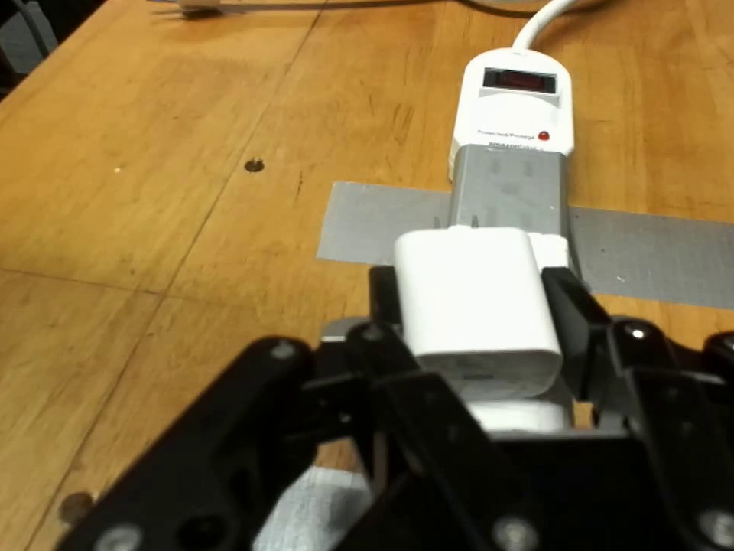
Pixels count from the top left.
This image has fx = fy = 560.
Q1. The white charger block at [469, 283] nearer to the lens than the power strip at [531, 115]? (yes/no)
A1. yes

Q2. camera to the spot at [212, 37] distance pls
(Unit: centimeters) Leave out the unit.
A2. 34.7

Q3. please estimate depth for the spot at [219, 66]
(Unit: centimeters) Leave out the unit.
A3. 32.6

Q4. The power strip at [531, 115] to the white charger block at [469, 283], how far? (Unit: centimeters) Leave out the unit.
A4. 12.2

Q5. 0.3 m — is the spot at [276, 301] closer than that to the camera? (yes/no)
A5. yes

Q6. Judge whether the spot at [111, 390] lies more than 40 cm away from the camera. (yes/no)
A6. no

